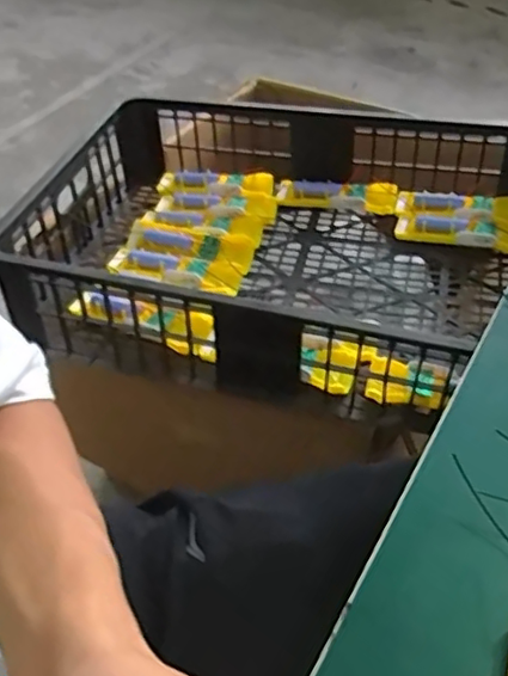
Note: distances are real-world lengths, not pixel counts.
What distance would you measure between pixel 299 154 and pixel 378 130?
0.118 meters

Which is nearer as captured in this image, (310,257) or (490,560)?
(490,560)

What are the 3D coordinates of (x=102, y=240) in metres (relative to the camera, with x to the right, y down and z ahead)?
(-0.205, -0.133, 0.912)

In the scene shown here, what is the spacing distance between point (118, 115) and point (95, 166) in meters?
0.088

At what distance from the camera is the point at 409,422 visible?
0.683 m

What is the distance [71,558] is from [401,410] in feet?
1.537

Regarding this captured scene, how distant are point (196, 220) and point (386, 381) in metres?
0.372

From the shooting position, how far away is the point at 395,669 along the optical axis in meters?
0.344

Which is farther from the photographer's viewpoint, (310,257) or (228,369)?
(310,257)

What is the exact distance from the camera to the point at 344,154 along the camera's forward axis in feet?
2.937

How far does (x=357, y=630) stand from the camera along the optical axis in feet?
1.181

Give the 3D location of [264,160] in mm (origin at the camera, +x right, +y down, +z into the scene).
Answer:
(16, -254, 947)

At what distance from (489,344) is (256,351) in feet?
0.820

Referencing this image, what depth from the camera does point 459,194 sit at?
0.902 meters

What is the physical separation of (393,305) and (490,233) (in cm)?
15.6

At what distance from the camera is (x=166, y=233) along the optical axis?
2.825ft

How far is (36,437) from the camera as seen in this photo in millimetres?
356

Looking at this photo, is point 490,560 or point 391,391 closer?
point 490,560

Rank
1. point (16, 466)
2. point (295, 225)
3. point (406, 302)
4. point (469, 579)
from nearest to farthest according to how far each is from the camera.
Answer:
1. point (16, 466)
2. point (469, 579)
3. point (406, 302)
4. point (295, 225)

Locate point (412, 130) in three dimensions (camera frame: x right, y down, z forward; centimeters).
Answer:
(20.5, -26.8, 84.7)

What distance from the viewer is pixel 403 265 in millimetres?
853

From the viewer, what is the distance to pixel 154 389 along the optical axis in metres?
0.867

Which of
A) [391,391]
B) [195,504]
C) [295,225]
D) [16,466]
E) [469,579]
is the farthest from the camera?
[295,225]
